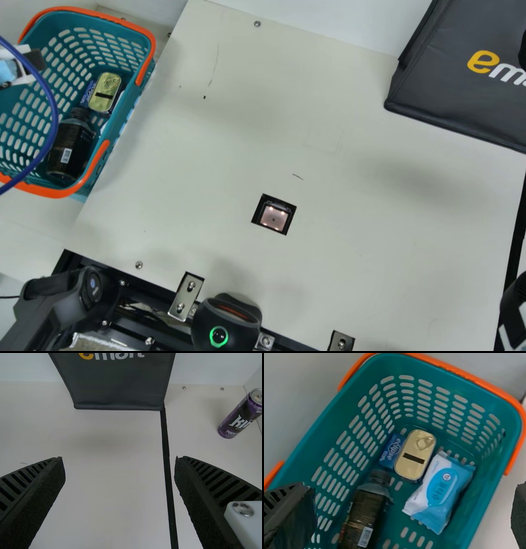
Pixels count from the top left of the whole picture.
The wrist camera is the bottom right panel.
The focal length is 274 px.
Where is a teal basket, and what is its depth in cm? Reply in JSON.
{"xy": [480, 501], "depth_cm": 35.5}
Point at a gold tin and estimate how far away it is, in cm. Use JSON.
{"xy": [416, 455], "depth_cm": 53.1}
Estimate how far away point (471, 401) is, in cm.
46.1
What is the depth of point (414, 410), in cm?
56.2
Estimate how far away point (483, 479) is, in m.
0.420
